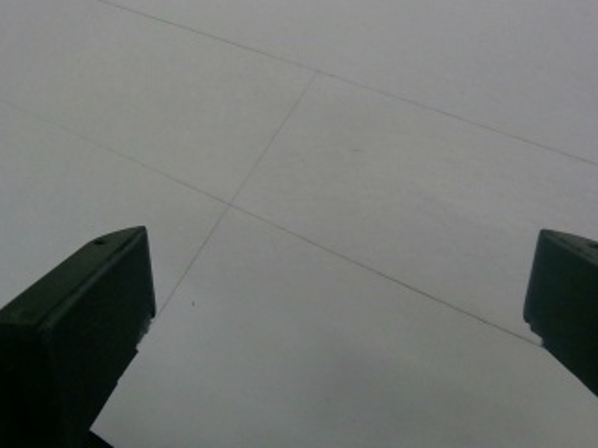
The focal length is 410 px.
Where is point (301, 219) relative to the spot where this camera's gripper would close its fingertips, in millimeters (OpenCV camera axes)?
(-8, -9, 77)

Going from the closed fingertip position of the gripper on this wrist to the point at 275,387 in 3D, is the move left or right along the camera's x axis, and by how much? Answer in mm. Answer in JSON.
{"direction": "left", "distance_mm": 18}

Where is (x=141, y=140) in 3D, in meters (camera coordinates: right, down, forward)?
(-0.084, -0.044, 0.216)

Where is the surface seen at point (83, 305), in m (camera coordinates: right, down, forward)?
(-0.035, 0.013, 0.065)

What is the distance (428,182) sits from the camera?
0.633 ft

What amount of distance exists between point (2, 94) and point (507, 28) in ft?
0.97

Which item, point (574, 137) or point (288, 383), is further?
point (574, 137)

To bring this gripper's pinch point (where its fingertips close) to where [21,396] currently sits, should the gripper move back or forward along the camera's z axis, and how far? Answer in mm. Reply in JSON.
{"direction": "back", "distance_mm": 54}

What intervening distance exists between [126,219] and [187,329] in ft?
0.21

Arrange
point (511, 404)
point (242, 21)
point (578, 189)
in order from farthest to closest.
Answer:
point (242, 21)
point (578, 189)
point (511, 404)

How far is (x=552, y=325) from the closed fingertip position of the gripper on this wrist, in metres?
0.06

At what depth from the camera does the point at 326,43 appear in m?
0.23

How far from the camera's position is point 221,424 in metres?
0.16

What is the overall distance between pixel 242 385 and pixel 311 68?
16.8cm

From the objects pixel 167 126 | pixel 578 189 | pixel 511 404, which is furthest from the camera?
pixel 167 126

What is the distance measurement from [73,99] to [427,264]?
212 mm

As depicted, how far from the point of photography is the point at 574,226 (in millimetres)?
179

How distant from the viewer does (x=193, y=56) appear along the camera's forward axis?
0.781ft

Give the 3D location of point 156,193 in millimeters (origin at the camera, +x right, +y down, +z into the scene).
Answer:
(-71, -15, 202)

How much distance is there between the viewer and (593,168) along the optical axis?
0.19 metres

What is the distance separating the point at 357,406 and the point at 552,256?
97 millimetres

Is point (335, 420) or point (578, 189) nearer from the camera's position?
point (335, 420)

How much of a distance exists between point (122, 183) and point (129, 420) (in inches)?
4.36

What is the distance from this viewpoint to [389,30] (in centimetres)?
23.5

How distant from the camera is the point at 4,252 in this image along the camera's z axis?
7.65 inches

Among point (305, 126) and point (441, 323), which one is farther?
point (305, 126)

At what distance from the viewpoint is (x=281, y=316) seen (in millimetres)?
172
